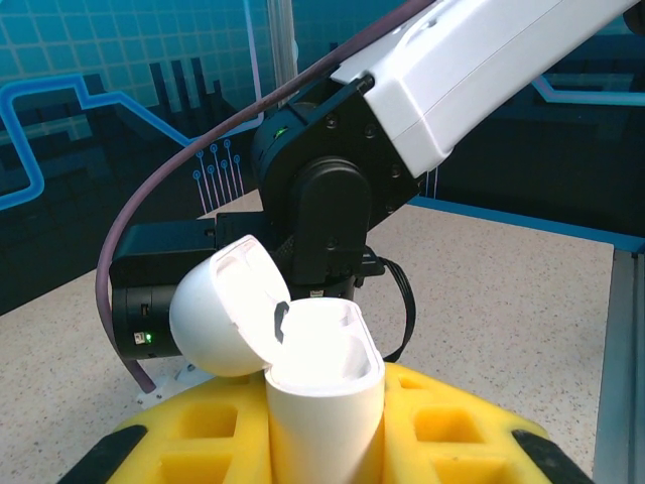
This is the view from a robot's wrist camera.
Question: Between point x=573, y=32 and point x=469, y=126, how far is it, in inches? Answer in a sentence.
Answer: The distance separating point x=469, y=126 and point x=573, y=32 is roughly 2.4 in.

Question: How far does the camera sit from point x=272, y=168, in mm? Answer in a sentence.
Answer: The distance from the camera to point x=272, y=168 is 162 mm.

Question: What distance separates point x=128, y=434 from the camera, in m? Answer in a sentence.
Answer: From the viewpoint of this photo, point x=128, y=434 is 0.060 m away.

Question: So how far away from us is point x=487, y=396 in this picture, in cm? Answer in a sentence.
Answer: From the viewpoint of this photo, point x=487, y=396 is 38.4 cm away.

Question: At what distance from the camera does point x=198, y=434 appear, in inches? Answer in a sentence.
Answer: The camera is separated from point x=198, y=434 by 2.7 in.

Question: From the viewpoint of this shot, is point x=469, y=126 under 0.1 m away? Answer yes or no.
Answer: no

